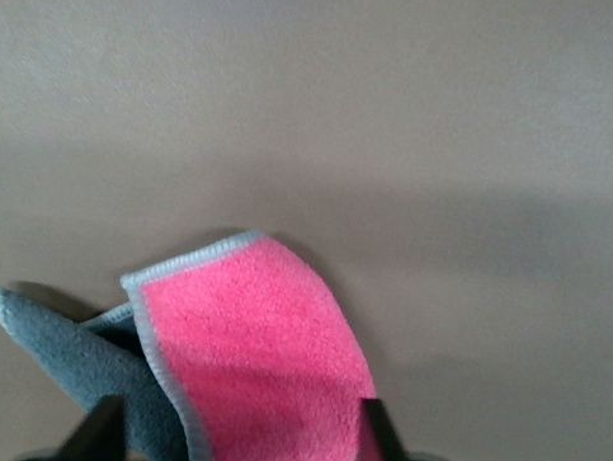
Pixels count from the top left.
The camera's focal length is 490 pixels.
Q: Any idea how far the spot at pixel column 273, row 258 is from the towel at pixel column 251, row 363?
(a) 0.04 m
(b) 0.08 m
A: (a)
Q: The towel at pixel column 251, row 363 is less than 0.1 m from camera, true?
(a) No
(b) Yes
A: (a)
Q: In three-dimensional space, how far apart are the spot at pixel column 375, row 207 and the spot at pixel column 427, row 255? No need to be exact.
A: 0.03 m.
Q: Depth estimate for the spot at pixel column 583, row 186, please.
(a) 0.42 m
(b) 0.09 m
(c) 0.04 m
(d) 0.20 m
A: (d)
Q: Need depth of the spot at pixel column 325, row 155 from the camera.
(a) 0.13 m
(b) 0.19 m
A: (b)
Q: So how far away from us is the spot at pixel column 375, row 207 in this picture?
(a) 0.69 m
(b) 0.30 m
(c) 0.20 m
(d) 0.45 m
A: (c)
